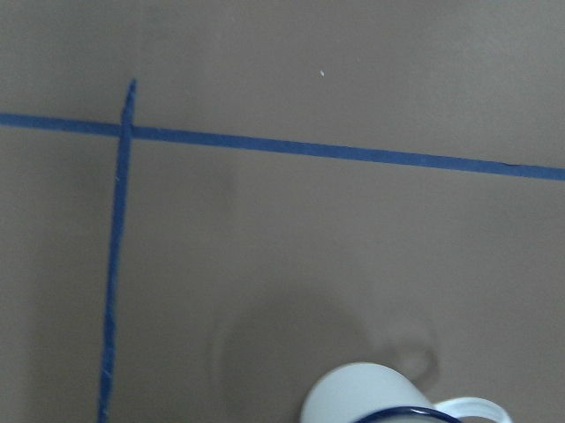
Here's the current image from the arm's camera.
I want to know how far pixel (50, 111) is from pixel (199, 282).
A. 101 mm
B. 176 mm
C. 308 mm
B

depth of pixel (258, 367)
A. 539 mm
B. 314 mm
B

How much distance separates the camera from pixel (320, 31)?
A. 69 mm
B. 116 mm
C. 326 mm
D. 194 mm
C

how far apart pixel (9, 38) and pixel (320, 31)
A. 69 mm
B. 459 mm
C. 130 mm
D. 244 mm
D

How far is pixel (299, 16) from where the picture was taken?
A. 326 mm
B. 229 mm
A

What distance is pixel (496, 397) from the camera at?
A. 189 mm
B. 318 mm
B

